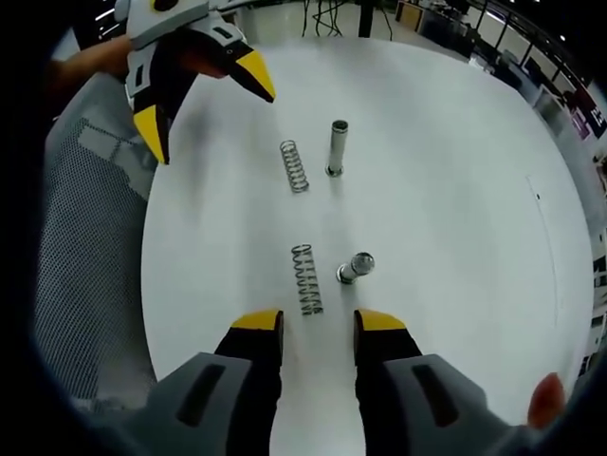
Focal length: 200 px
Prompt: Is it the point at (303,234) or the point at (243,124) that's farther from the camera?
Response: point at (243,124)

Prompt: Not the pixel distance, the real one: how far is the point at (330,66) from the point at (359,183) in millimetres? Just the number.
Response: 243

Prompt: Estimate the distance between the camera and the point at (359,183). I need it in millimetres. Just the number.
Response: 175

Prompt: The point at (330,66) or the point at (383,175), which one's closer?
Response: point at (383,175)

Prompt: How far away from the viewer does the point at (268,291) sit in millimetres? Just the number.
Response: 145

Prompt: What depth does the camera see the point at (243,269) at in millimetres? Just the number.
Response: 151

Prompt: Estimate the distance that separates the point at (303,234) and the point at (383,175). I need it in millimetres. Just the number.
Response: 95

